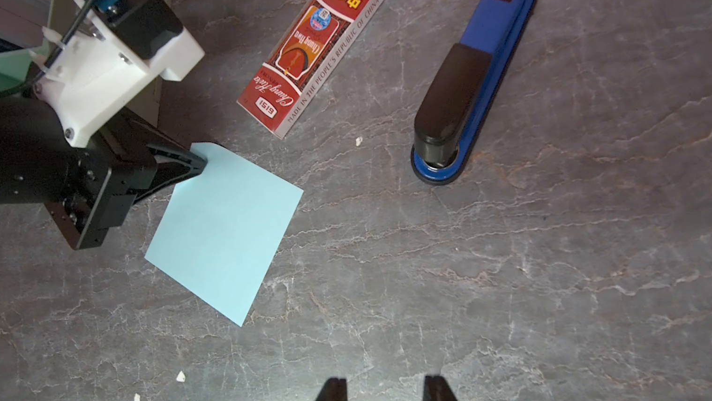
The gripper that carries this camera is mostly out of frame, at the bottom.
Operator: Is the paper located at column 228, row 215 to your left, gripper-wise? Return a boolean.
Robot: True
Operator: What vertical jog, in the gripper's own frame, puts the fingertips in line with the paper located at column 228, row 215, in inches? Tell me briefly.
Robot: You'd move 1.4 inches down.
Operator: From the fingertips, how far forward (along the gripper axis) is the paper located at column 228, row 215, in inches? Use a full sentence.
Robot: For the fingertips to be even with the paper located at column 228, row 215, the arm must advance 7.4 inches.
